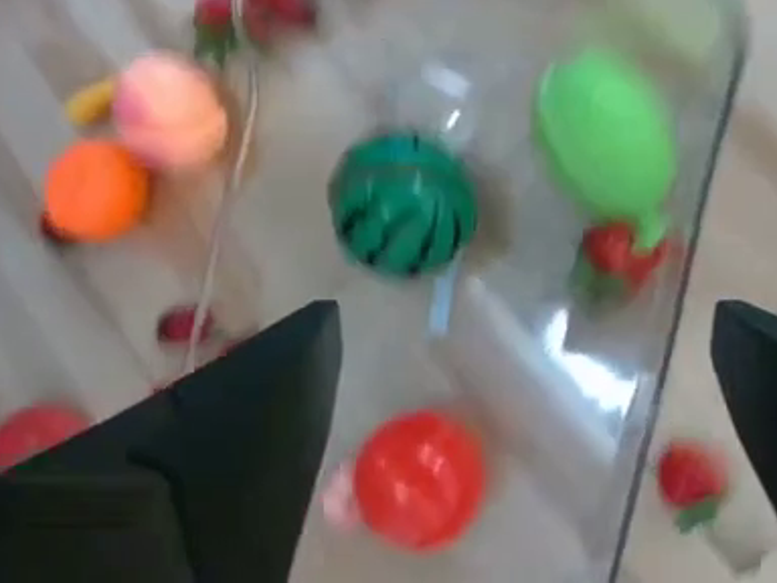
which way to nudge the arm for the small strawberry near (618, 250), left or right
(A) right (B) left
(A) right

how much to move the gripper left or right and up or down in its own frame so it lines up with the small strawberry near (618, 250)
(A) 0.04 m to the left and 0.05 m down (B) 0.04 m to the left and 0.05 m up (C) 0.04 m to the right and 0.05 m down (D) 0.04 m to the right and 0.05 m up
(C) 0.04 m to the right and 0.05 m down

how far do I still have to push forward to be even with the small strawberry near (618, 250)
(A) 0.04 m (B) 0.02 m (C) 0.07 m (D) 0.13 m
(D) 0.13 m

